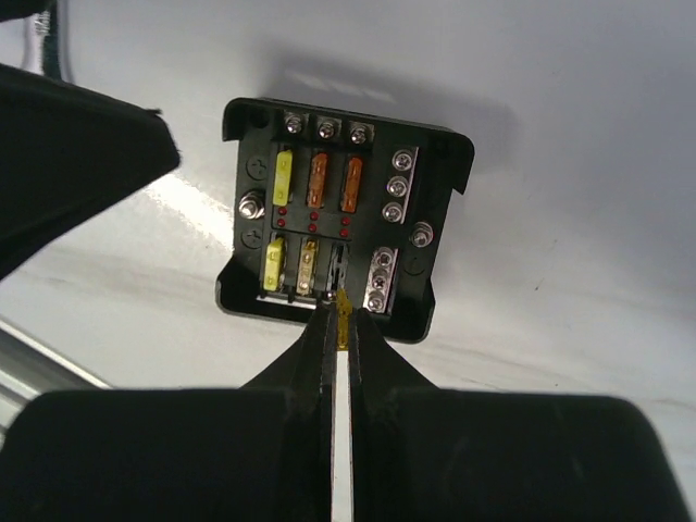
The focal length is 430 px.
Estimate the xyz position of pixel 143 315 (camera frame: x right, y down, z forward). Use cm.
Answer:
(-10.8, 2.7, 21.9)

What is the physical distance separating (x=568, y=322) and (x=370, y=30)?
0.163 meters

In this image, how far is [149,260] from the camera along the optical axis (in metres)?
0.208

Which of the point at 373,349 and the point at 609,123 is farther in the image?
the point at 609,123

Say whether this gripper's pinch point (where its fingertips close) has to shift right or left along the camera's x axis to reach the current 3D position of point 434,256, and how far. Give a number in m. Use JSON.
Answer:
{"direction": "right", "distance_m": 0.040}

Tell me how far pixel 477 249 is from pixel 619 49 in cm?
9.6

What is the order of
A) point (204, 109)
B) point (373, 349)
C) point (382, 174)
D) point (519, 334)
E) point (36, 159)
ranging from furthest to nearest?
1. point (519, 334)
2. point (204, 109)
3. point (382, 174)
4. point (373, 349)
5. point (36, 159)

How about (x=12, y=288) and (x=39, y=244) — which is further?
(x=12, y=288)

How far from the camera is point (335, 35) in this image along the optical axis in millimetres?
167

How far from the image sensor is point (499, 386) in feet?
0.745

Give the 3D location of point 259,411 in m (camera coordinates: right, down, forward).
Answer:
(-0.007, 0.011, 0.032)

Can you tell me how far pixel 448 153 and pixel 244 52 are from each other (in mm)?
92

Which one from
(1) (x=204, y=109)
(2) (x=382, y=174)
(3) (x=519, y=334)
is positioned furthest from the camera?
(3) (x=519, y=334)

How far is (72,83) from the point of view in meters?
0.180

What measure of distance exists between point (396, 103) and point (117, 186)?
12.3cm

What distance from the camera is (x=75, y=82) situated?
0.179 meters

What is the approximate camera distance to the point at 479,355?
22.1cm

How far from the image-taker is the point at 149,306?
21.7 centimetres

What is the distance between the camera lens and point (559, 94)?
6.75 inches

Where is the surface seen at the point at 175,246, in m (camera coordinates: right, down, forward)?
(-0.084, -0.008, 0.204)

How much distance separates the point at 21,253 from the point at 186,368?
17.0 centimetres

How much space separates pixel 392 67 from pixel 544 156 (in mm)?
74

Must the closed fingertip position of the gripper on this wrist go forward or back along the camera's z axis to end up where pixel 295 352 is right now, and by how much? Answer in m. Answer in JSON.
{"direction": "back", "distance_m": 0.051}

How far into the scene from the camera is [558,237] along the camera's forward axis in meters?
0.195

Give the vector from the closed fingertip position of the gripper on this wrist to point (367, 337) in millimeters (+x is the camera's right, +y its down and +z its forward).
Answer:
(10, 1, -40)

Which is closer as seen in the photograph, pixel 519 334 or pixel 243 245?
pixel 243 245

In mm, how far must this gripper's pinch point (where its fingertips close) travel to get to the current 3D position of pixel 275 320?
43
